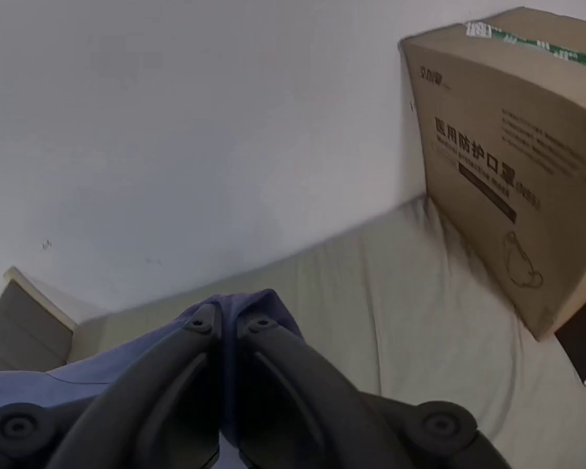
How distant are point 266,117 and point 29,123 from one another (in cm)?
65.4

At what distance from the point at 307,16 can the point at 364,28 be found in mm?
150

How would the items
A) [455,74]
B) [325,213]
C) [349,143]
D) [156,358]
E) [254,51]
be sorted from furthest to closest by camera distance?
[325,213], [349,143], [254,51], [455,74], [156,358]

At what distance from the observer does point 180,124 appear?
650 mm

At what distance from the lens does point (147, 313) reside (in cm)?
97.6

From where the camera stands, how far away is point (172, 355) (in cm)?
7.5

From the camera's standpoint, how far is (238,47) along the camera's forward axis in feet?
1.856

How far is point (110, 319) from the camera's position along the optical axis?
3.291ft

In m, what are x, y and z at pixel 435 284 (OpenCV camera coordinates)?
(0.374, 0.139, 0.725)

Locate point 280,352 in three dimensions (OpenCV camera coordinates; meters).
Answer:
(-0.002, 0.034, 0.082)

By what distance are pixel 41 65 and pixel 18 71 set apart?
79 millimetres

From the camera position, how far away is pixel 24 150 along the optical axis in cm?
56.2

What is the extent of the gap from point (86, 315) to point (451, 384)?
1.297 meters

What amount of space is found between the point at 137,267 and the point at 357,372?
75.4 cm

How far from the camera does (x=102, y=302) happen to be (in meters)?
0.989

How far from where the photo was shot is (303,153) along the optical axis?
77.8 cm

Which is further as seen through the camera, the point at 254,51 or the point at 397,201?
the point at 397,201

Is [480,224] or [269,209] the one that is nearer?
[480,224]

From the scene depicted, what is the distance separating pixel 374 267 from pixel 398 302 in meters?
0.133

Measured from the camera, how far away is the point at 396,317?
70.5 centimetres

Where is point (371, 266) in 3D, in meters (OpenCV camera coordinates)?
(0.225, 0.095, 0.839)

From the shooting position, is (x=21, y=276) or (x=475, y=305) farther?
(x=21, y=276)

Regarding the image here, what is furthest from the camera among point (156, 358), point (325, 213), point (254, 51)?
point (325, 213)
